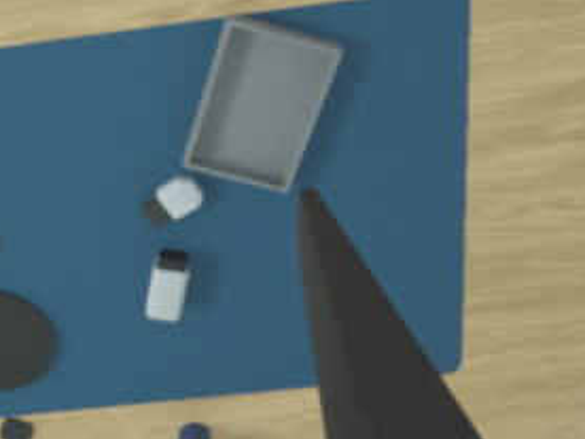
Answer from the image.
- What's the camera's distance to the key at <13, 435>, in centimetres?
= 57.3
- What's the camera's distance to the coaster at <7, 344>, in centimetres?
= 51.9
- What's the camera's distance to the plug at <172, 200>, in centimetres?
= 45.6
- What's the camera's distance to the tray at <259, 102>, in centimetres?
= 43.5
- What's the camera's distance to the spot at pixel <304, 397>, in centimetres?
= 58.1
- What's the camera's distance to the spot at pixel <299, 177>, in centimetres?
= 47.1
